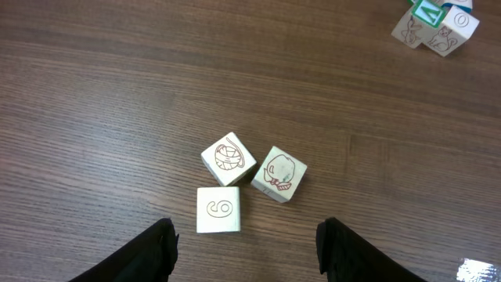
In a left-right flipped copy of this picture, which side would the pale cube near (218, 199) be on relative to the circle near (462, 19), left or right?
right
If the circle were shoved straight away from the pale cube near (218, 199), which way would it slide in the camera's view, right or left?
right
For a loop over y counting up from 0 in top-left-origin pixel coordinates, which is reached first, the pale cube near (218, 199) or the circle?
the circle
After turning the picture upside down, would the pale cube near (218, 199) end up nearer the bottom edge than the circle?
no
